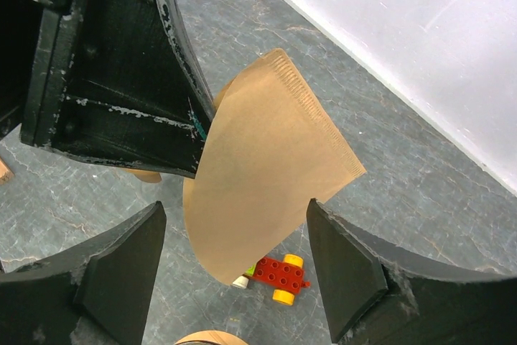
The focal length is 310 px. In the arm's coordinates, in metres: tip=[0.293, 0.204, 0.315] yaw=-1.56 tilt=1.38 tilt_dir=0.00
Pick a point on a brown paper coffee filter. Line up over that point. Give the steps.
Brown paper coffee filter: at (279, 161)
Where the gripper would land: (235, 213)
Error right in the image: about 0.019 m
Error up in the image: about 0.017 m
Image right, in the arm's axes = (cos(yaw), sin(yaw)) = (cos(-1.56), sin(-1.56)) = (0.011, -1.000)
Image up, in the arm's axes = (-sin(yaw), cos(yaw)) = (1.000, 0.011)
Move = error right * image right + error up * image up = 0.019 * (0.011, -1.000) + 0.017 * (1.000, 0.011) = (0.017, -0.019) m
New position = tip + move = (0.293, 0.204) + (0.017, -0.019) = (0.310, 0.185) m
Length of the move = sqrt(0.017^2 + (-0.019)^2) = 0.025 m
Lined up to begin with (within 0.02 m)? 0.025 >= 0.02, so no
